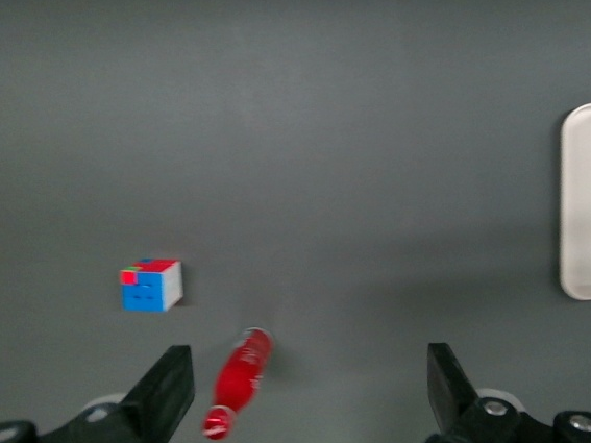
How much jaw opening does the bottle require in millimeters?
=> 48 millimetres
how far between the bottle located at (241,379) and the tray located at (584,211)
(Unit: millimeters)
=> 495 millimetres
please estimate depth for the tray
(Unit: millimeters)
=> 546 millimetres
